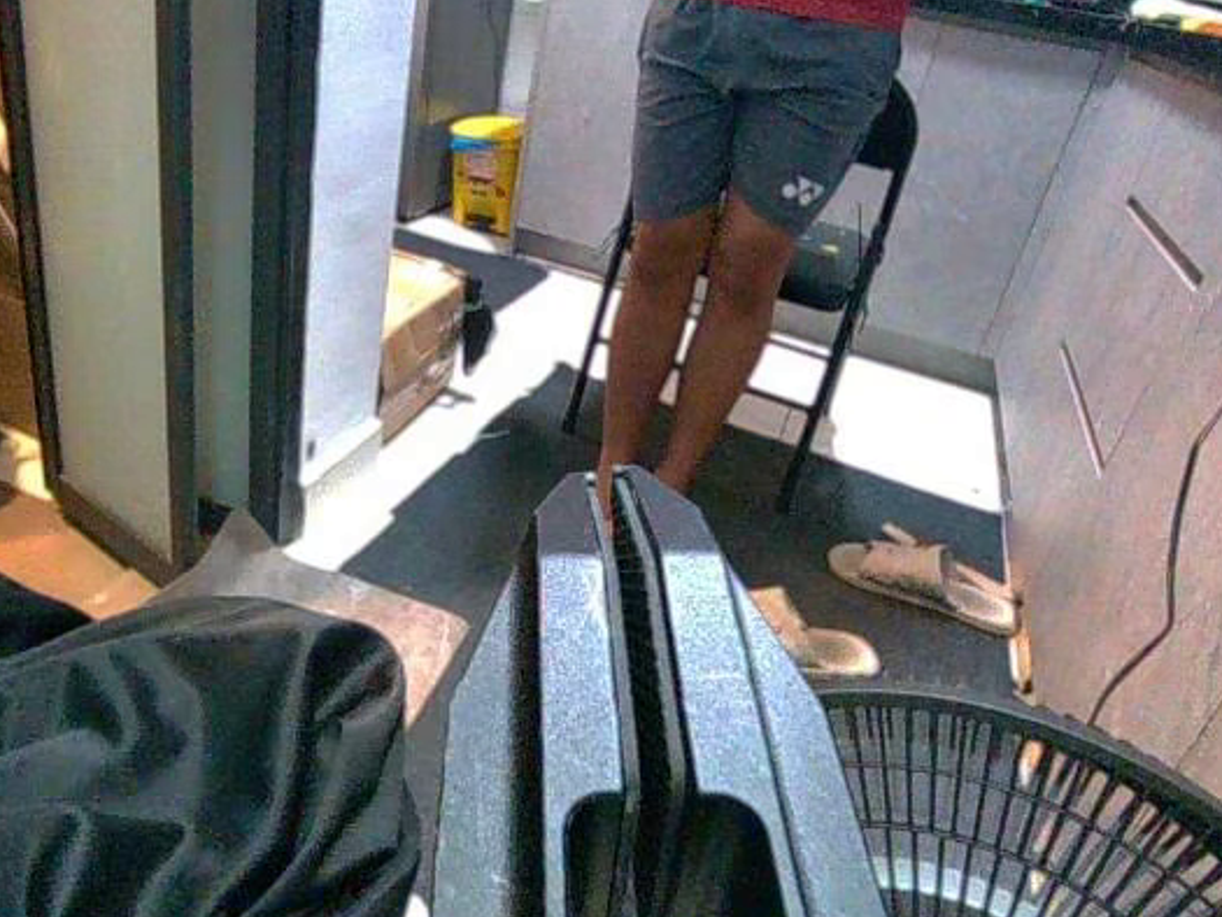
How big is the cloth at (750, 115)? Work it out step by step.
Real span: about 30.0 cm
Endpoints: (639, 104), (866, 128)
Span in pixels = sqrt((866 - 639)^2 + (128 - 104)^2) = 228 px
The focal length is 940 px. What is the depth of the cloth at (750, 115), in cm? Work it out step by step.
Distance from the camera = focal length * real span / span in pixels = 940 * 30.0 / 228 = 123.7 cm
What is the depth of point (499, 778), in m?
0.070
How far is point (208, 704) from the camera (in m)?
0.343
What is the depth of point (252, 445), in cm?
122.1
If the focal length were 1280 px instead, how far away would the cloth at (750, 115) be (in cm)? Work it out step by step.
Distance from the camera = focal length * real span / span in pixels = 1280 * 30.0 / 228 = 168.4 cm
